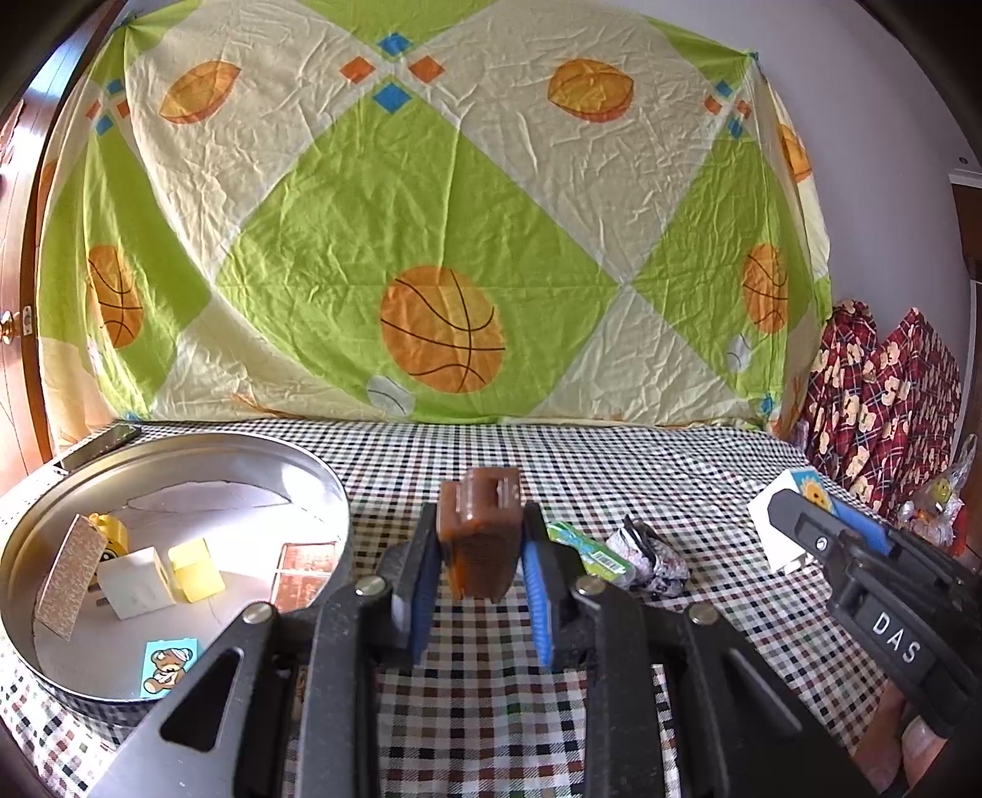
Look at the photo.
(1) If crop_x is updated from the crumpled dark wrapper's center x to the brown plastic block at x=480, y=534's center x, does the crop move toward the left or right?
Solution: left
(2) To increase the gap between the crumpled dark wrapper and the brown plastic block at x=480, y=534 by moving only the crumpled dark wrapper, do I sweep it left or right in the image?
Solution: right
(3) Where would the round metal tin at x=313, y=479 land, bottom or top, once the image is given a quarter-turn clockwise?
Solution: top
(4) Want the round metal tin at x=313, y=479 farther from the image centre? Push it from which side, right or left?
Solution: right
